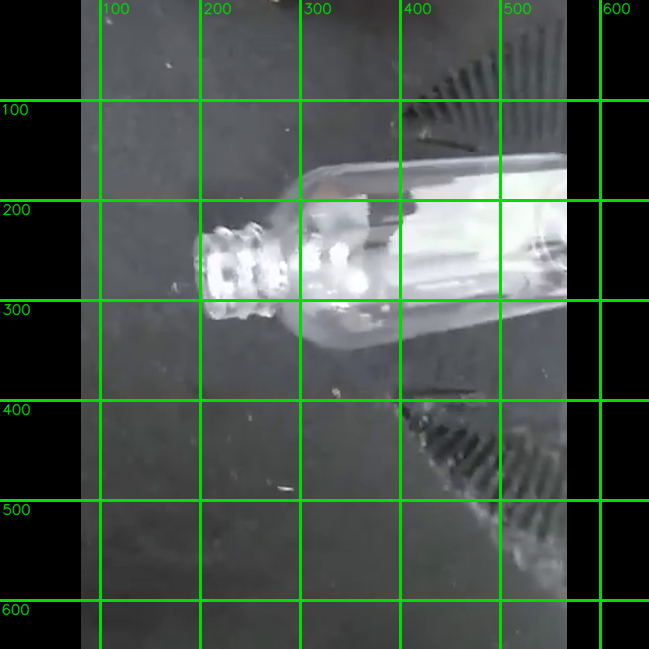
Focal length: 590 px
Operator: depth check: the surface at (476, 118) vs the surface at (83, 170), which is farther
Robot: The surface at (83, 170)
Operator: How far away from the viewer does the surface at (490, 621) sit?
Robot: 18.6 cm
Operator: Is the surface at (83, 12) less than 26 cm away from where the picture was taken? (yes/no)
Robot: Yes
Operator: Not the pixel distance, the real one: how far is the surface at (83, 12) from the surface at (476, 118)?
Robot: 9.1 cm
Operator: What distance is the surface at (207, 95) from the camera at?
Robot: 14.4 cm
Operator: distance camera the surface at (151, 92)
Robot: 13.9 cm
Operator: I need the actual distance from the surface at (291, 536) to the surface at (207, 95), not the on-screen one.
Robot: 11.4 cm
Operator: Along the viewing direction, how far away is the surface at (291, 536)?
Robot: 15.8 cm
